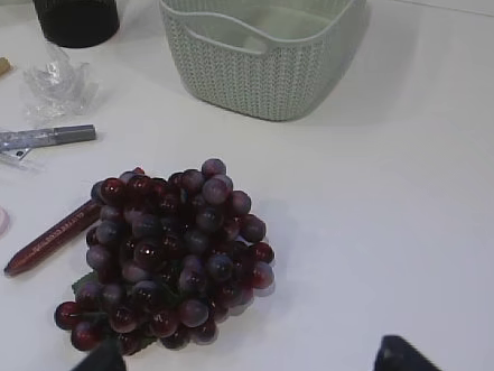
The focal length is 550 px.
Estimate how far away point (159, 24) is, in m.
0.59
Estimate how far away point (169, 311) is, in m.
0.33
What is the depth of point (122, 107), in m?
0.51
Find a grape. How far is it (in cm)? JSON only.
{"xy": [166, 259], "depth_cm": 34.3}
